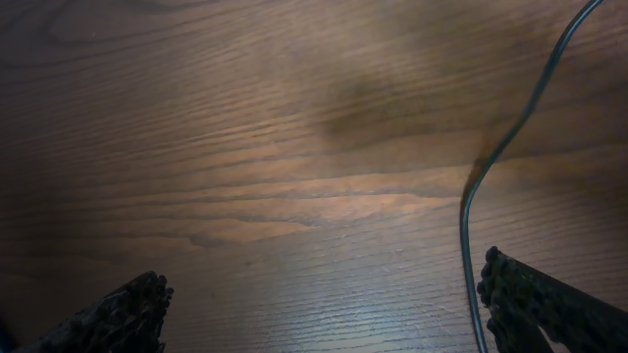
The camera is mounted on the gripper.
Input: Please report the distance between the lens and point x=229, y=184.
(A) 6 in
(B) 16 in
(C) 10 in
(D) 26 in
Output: (C) 10 in
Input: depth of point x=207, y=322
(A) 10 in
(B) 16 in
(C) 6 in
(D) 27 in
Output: (A) 10 in
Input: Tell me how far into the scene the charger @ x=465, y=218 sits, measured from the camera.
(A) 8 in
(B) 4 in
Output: (A) 8 in
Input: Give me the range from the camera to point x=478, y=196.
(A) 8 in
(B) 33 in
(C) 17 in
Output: (A) 8 in
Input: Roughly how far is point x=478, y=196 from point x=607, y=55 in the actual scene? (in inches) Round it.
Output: 5 in.
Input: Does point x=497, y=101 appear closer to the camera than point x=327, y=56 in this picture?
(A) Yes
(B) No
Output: (A) Yes
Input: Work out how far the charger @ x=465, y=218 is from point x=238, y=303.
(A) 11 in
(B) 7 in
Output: (B) 7 in
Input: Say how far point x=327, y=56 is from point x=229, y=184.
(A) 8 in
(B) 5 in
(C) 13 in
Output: (B) 5 in
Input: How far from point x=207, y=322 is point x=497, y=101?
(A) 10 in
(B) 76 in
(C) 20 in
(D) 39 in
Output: (A) 10 in
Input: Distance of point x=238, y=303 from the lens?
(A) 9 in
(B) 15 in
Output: (A) 9 in
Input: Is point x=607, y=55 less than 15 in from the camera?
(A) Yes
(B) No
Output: (A) Yes
